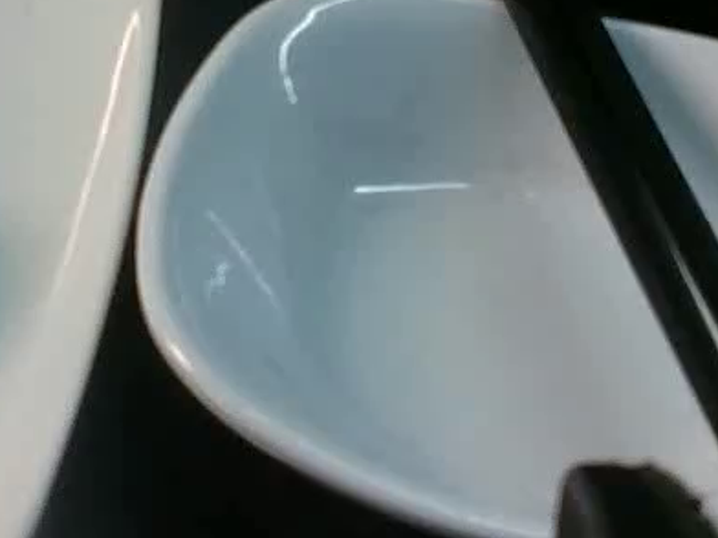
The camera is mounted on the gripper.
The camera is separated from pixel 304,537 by 26.2cm.
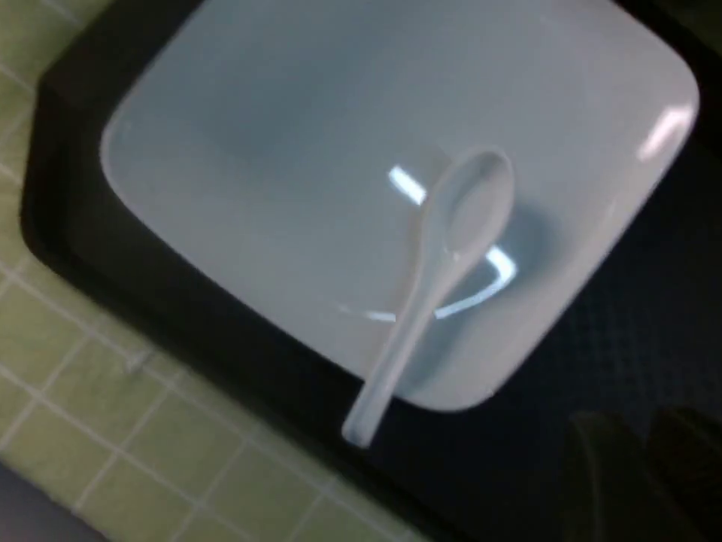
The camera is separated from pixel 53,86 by 32.3cm.
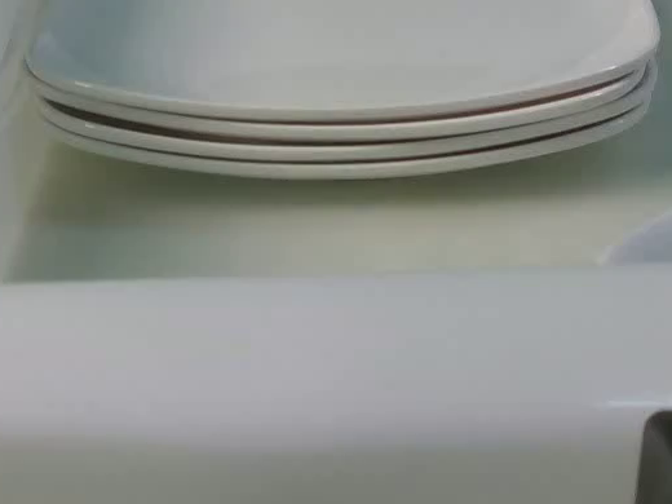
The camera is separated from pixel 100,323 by 15.8cm.
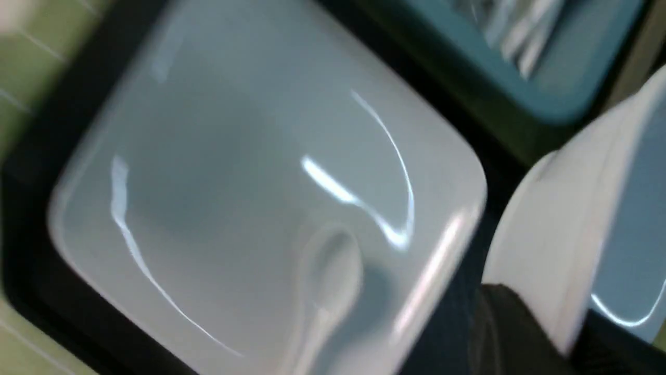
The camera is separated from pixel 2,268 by 30.7cm.
